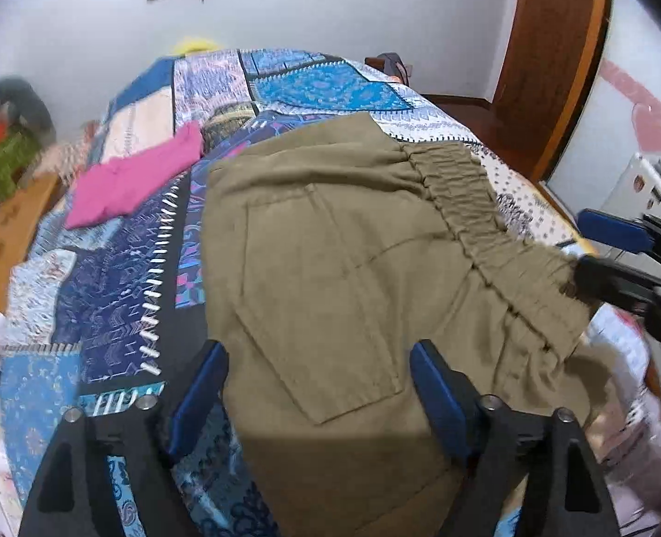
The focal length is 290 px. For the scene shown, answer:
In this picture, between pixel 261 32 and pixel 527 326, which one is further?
pixel 261 32

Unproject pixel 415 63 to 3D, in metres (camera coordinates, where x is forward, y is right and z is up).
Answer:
(1.437, 0.563, 1.325)

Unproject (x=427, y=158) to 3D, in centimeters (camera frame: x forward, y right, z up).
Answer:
(16.3, 6.2, 6.9)

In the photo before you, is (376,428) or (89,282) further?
(89,282)

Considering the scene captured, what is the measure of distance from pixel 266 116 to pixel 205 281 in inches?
10.26

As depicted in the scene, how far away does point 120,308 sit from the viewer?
15.0cm

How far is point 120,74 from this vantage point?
85.7 cm

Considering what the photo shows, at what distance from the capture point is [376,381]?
0.337 ft

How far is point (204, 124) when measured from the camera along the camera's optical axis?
1.314ft

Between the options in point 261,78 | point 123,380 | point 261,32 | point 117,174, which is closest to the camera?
point 123,380

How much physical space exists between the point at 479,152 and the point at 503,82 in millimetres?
2044

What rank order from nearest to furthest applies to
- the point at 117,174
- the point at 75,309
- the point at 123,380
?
1. the point at 123,380
2. the point at 75,309
3. the point at 117,174

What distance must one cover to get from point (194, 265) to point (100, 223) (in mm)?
287

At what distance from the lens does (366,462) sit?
0.08 meters

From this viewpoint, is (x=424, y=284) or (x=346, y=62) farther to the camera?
(x=346, y=62)

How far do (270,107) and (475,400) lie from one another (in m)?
0.39

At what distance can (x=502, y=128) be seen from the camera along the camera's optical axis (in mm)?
1656

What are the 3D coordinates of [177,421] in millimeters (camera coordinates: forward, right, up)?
(60, -41, -41)

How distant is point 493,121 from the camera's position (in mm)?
1709

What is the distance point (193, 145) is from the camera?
1.128ft

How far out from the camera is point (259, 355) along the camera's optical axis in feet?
0.35

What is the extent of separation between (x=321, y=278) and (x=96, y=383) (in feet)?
0.50

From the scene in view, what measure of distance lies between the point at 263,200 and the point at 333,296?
7.2cm
